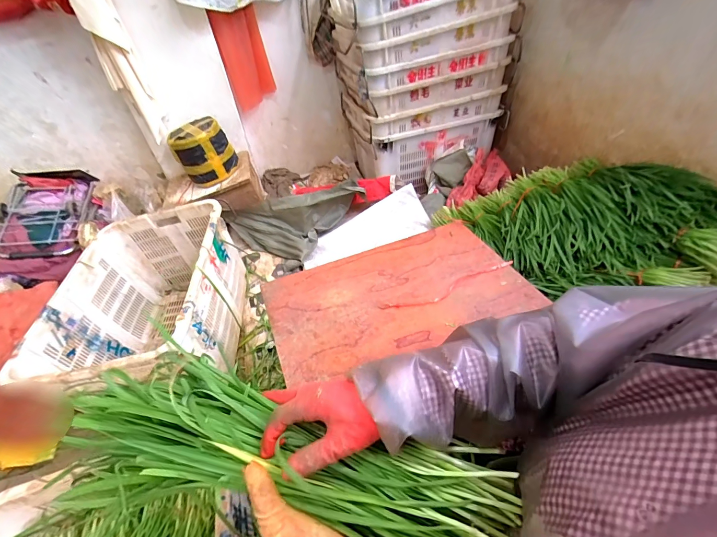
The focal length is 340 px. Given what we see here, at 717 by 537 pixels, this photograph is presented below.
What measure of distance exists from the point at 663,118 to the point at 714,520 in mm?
1288

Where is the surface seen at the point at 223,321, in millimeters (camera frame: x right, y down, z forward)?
(-426, 168, 1077)

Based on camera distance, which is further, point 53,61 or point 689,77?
point 53,61

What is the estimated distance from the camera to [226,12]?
4.817 feet

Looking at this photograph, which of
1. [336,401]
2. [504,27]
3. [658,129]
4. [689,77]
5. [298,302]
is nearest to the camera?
[336,401]

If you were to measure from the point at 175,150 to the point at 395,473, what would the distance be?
1.533 metres

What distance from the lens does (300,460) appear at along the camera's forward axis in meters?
0.314

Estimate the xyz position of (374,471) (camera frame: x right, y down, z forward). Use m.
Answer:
(0.016, 0.203, 0.339)

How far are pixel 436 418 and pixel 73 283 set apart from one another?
1262 millimetres

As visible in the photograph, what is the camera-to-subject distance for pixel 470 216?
138.6 cm

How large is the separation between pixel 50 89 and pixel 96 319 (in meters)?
1.182

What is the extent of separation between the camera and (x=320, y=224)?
1.646m

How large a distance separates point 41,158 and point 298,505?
2125mm

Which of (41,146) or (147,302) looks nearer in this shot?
(147,302)

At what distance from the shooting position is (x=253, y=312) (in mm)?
1291

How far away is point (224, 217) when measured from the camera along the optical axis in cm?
158.0

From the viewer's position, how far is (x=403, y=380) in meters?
0.333

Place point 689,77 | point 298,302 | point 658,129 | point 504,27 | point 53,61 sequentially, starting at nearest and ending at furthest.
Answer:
point 298,302 < point 689,77 < point 658,129 < point 504,27 < point 53,61

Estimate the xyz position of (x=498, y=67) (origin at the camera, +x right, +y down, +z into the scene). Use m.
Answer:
(0.582, -0.838, 1.416)

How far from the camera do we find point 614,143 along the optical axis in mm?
1202

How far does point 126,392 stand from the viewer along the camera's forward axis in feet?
1.248

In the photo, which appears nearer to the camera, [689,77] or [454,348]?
[454,348]

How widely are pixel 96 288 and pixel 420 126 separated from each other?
142.9 cm
